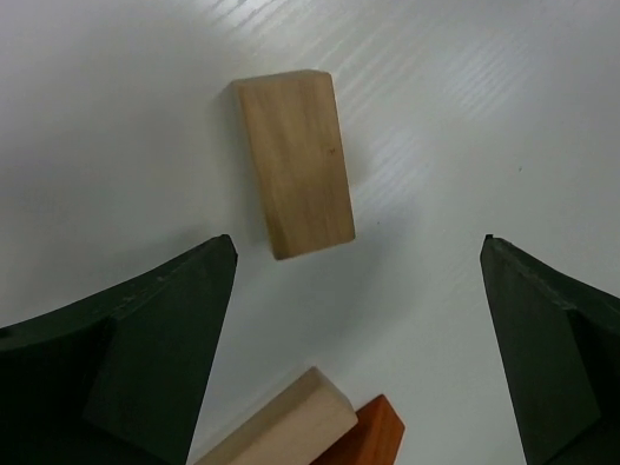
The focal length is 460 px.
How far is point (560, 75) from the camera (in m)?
0.21
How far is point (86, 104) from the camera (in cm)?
14.7
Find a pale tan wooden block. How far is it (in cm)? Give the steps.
Pixel: (287, 107)
Edge pixels: (281, 74), (321, 249)
Apparent size = √((321 - 281)² + (249 - 74)²) = 180 px
Physical size ≈ 5.9 cm
Depth = focal length × physical size / apparent size = 460 × 5.9 / 180 = 15.1 cm
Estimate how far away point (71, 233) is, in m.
0.16
